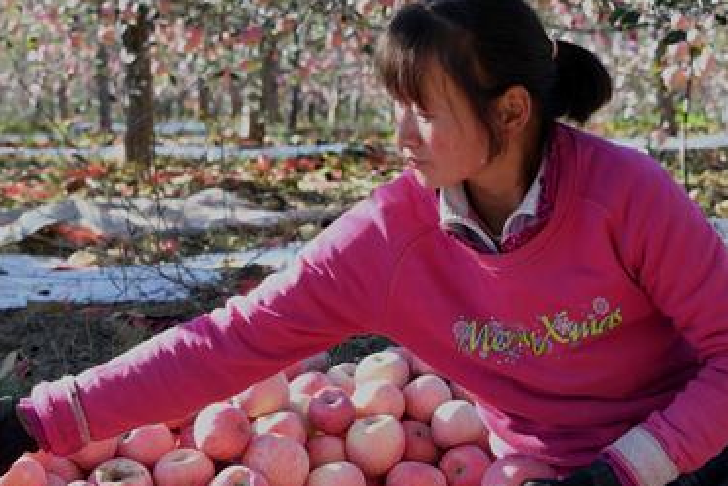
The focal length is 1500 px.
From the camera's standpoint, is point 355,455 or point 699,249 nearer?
point 699,249

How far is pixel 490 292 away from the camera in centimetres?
276

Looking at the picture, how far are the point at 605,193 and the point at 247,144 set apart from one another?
17857 millimetres

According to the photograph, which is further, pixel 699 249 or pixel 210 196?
pixel 210 196

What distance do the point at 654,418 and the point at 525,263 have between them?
1.23 ft

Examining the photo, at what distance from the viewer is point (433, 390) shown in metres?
3.71

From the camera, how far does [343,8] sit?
31.6 ft

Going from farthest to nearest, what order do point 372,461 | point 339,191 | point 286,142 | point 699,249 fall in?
point 286,142, point 339,191, point 372,461, point 699,249

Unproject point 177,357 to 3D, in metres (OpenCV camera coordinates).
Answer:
(-0.36, 0.22, 2.92)

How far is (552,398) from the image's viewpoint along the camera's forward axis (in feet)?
9.07

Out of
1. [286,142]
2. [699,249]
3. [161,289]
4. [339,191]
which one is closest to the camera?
[699,249]

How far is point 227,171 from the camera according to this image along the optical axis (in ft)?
47.3

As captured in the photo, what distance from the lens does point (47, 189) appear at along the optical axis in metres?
13.3

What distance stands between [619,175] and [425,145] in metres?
0.35

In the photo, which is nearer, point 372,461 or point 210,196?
point 372,461

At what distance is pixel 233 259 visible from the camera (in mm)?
7718

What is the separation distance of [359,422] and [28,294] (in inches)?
144

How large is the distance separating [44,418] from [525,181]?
1037 millimetres

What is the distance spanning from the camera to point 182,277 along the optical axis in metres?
6.51

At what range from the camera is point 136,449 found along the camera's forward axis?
11.5ft

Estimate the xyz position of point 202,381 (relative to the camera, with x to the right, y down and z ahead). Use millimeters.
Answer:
(-312, 268, 2930)

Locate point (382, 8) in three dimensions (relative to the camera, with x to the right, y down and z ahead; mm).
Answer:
(110, -1342, 8689)

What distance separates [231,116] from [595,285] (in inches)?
1104
